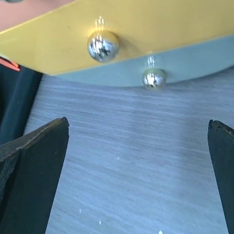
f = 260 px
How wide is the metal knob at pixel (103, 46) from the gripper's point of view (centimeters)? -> 2.1
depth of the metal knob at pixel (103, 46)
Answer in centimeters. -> 17.6
